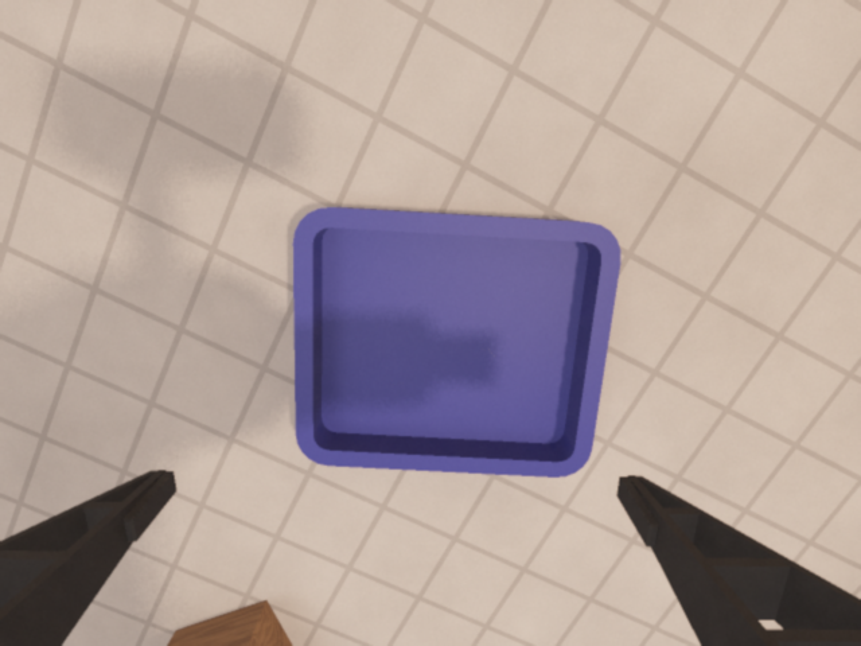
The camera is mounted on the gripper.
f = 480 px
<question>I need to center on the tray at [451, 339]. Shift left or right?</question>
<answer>right</answer>
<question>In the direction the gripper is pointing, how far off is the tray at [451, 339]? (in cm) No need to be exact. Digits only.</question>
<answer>10</answer>
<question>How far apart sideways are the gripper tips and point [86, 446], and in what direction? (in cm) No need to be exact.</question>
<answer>left: 16</answer>
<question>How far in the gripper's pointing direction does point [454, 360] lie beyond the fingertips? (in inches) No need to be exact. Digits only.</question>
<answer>4</answer>
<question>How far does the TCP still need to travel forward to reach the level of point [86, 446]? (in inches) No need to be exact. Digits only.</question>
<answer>4</answer>
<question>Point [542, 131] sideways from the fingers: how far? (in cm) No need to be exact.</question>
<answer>right: 5</answer>
